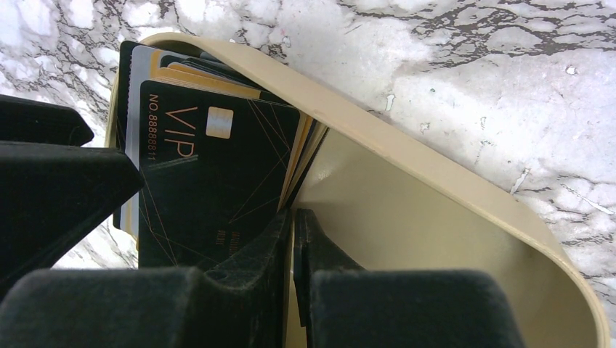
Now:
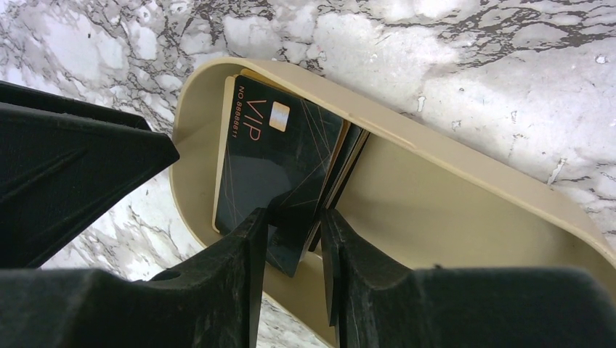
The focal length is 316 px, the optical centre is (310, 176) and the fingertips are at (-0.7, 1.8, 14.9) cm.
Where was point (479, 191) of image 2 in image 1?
[442, 198]
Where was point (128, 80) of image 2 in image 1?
[58, 50]
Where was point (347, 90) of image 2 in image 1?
[312, 82]
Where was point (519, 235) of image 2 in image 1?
[479, 244]
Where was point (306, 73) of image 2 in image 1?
[267, 60]
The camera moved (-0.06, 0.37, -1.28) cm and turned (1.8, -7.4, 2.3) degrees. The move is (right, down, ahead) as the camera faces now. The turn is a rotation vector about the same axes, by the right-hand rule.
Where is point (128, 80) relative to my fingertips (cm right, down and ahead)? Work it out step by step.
Match in image 1: (58, 50)
Lens distortion: small, but there's too little parallax to triangulate reliably
Depth ≈ 23.2 cm
Right of the camera = (x - centre x) × depth / focal length = (128 - 310) × 23.2 / 316 = -13.4 cm
Down from the camera = (y - centre y) × depth / focal length = (80 - 176) × 23.2 / 316 = -7.0 cm
Offset = (right, down, depth) - fingertips = (-13.4, -7.0, 23.2) - (-0.7, 1.8, 14.9) = (-12.7, -8.8, 8.3) cm
If I closed now, would that point be between the fingertips? no
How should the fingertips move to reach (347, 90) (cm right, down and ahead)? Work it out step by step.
Match in image 1: (312, 82)
Lens distortion: small
With the camera's turn undone = (312, 82) rotated by (-1.8, 7.4, -2.3) degrees = (349, 91)
Disparity in x = 349 - 347 = 2 px, too small to triangulate
Depth ≈ 13.6 cm
Right of the camera = (x - centre x) × depth / focal length = (347 - 310) × 13.6 / 316 = 1.6 cm
Down from the camera = (y - centre y) × depth / focal length = (90 - 176) × 13.6 / 316 = -3.7 cm
Offset = (right, down, depth) - fingertips = (1.6, -3.7, 13.6) - (-0.7, 1.8, 14.9) = (2.3, -5.5, -1.3) cm
If I closed now, would that point be between the fingertips? no
